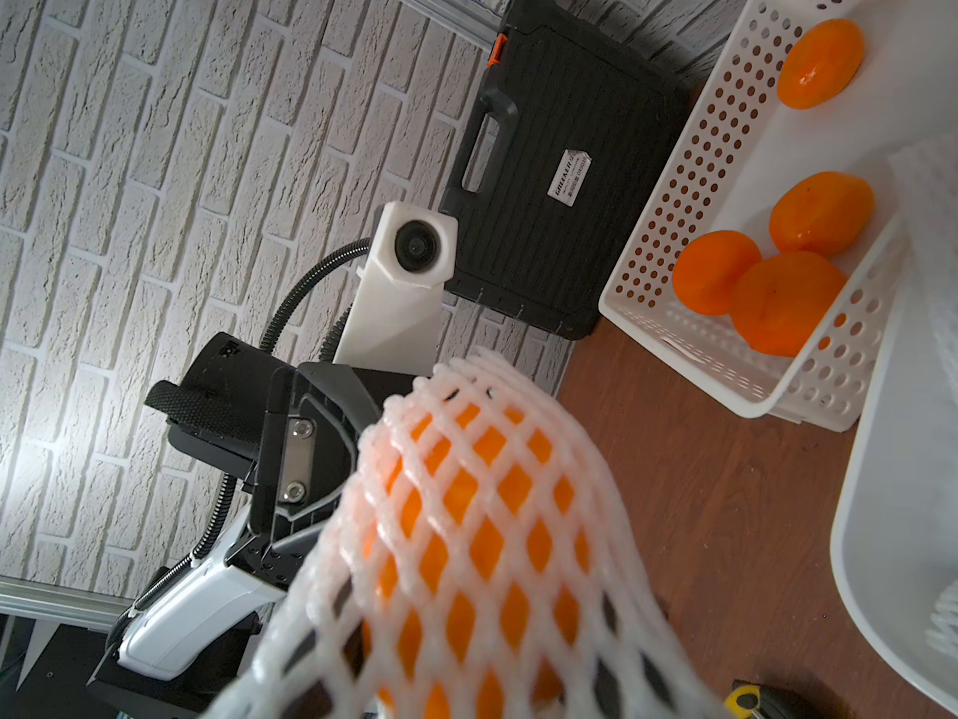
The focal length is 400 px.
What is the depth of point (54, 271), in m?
0.564
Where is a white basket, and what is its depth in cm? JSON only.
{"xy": [940, 45], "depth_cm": 28.1}
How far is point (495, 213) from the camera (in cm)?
55.7
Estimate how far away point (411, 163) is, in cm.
65.0
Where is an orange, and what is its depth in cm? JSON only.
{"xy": [824, 60], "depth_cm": 33.3}
